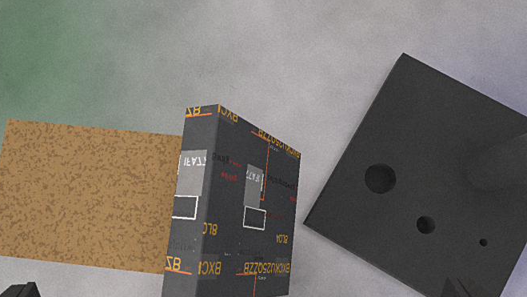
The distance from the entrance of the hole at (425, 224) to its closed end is 9 millimetres.
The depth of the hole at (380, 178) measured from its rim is 9 millimetres.
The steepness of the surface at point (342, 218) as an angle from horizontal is 0 deg.
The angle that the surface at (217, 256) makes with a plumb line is 31 deg.
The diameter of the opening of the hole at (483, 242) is 4 millimetres.
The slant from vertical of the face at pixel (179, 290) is 59 deg.
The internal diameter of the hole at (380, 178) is 17 millimetres.
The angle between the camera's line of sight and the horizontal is 76 deg.
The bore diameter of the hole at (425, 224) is 10 millimetres.
